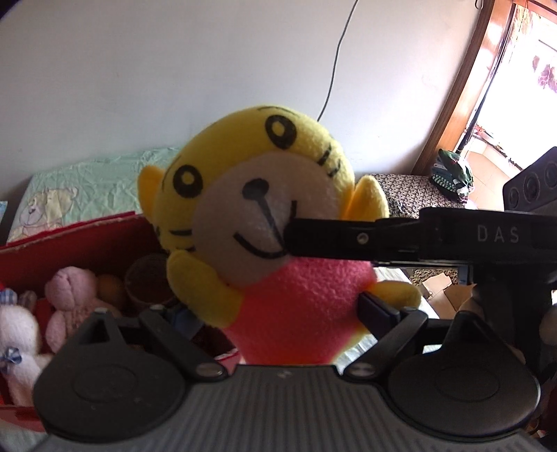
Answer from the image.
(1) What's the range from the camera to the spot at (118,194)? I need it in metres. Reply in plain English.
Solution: Relative to the camera, the spot at (118,194) sits at a depth of 0.454 metres.
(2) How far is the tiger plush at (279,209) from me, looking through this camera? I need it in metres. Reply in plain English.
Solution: Along the camera's viewing axis, the tiger plush at (279,209) is 0.116 metres out.
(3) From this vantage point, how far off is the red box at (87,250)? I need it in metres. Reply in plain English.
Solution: The red box at (87,250) has a depth from the camera of 0.242 metres.
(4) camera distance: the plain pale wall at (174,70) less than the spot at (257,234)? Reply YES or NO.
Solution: NO
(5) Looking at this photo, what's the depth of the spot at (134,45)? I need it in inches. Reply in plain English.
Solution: From where the picture was taken, the spot at (134,45) is about 15.4 inches away.
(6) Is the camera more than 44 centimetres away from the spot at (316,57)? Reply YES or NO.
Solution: YES
